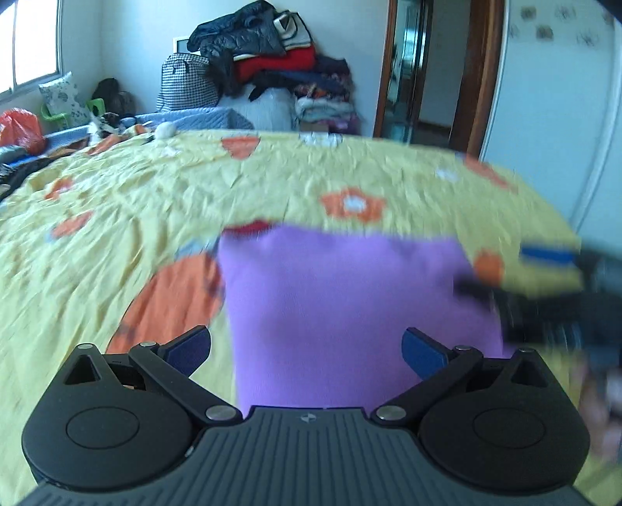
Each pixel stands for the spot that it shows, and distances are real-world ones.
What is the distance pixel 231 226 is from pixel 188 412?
0.29 meters

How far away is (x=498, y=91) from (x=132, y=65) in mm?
2886

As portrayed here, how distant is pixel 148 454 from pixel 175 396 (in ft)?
0.07

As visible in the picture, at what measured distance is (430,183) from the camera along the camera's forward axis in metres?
0.48

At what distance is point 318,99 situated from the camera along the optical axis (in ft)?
5.69

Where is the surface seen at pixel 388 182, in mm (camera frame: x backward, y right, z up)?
(-472, 139, 135)

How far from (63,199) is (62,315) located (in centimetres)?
30.6

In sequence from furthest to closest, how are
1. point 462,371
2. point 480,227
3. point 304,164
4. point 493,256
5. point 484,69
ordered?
1. point 484,69
2. point 304,164
3. point 480,227
4. point 493,256
5. point 462,371

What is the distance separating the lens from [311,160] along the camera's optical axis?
1.735ft

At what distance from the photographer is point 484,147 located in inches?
47.14

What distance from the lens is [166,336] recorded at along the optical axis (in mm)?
222

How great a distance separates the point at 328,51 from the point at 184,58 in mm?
1115

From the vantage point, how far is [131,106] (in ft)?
6.80

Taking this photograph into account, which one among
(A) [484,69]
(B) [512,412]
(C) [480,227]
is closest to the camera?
(B) [512,412]

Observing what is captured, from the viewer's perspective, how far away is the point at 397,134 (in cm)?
328.6

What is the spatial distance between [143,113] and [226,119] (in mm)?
2045

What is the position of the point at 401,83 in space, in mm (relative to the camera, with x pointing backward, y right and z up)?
(-3451, 1365, 2545)

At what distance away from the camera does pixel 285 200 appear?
40.1 cm

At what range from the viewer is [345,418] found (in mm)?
60

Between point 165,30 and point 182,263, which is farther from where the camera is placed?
point 165,30

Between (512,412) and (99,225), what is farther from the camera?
(99,225)

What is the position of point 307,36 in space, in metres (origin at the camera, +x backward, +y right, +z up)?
(-1.527, 0.004, 1.511)

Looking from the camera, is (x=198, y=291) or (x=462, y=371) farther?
(x=198, y=291)
